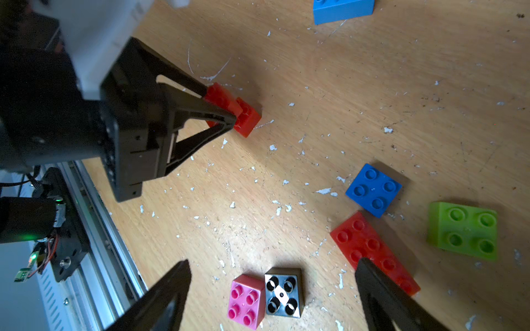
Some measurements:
To slide the lego at pixel <247, 295> toward the green brick at pixel <462, 226>, which way should I push it, left or right, from the camera's view?
Answer:
right
If the blue brick at pixel <374, 189> were pushed a little toward the right edge of the frame, would it get farther from the centre?
Answer:
yes
Turned upside down by a half turn, would the image show the blue brick at pixel <374, 189> in its left half?
Answer:
yes
